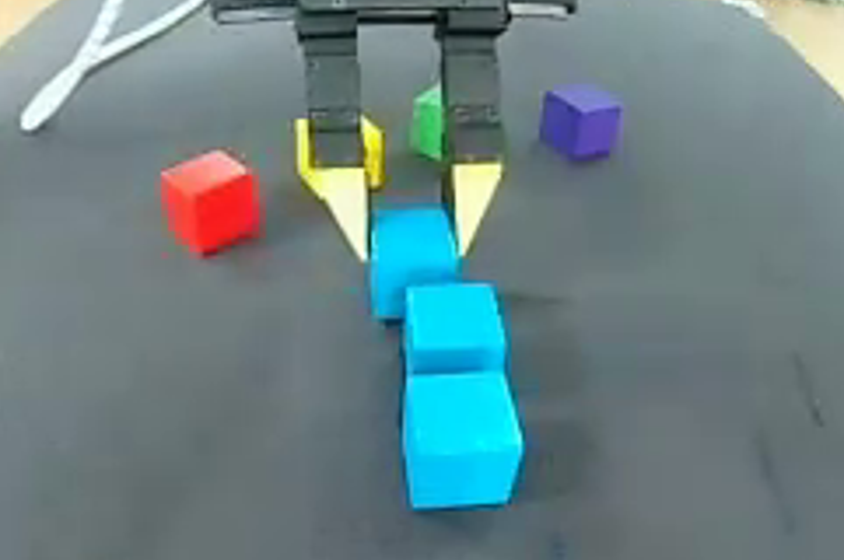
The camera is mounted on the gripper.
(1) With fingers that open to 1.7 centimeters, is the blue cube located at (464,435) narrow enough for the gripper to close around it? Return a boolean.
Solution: False
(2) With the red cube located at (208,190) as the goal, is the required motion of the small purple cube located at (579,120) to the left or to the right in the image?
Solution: Left.
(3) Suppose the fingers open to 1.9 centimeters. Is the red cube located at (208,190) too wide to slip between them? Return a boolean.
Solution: True
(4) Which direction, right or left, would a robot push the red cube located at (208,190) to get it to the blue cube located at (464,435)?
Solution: Right.
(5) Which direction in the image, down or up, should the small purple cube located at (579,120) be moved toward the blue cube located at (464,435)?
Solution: Down.
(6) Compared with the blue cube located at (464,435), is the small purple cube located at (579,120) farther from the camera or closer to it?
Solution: Farther.
